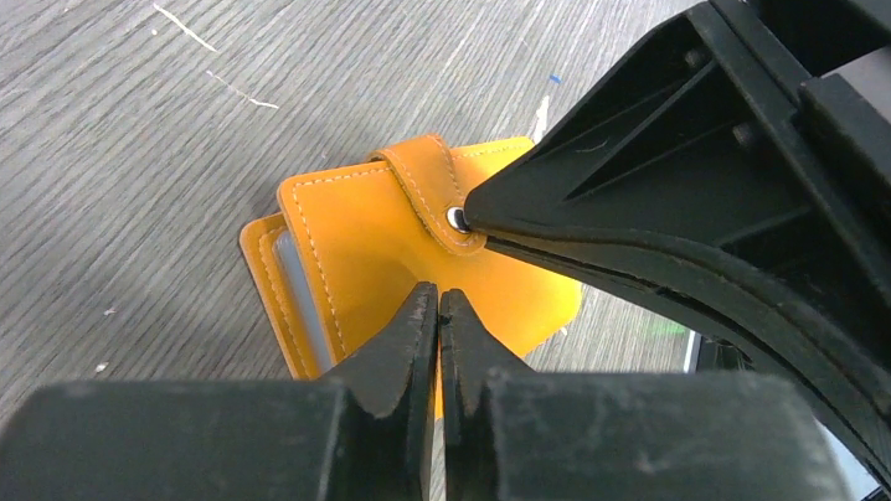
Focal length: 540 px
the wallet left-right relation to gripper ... Left.
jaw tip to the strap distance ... 4 cm.
